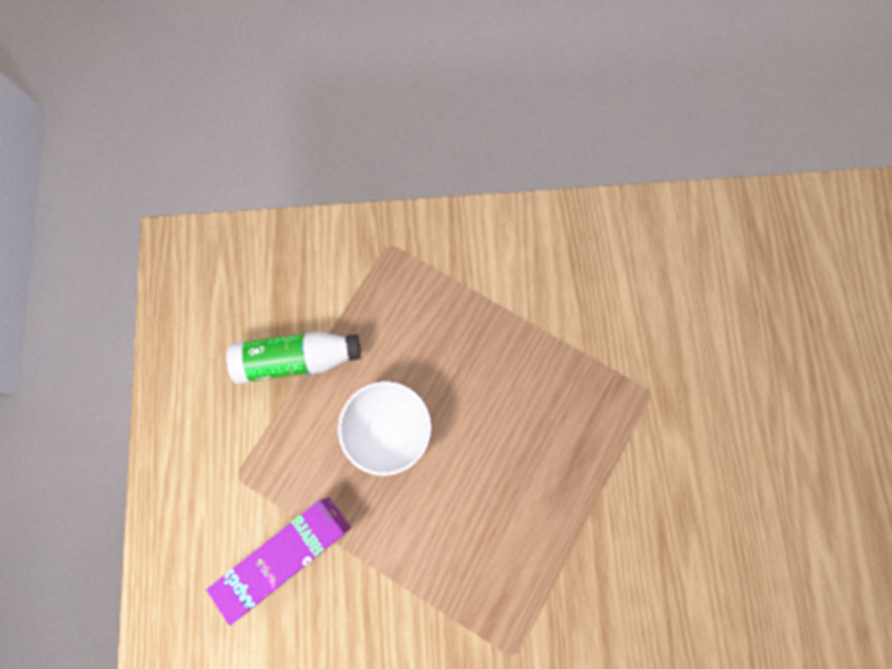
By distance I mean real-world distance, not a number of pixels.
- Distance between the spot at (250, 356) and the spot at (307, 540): 8.1 inches
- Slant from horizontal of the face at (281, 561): 0 deg
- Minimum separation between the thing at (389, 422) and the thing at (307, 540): 2.0 inches
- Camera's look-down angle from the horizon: 77 deg
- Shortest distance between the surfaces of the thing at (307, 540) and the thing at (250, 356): 5.4 inches
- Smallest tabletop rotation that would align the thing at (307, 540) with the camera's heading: 52 deg
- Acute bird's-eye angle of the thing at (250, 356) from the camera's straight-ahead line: 83 deg
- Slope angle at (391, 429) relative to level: 0 deg
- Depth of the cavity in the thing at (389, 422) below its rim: 1.9 inches
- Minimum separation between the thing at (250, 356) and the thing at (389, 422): 1.6 inches
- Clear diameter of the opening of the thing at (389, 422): 3.7 inches
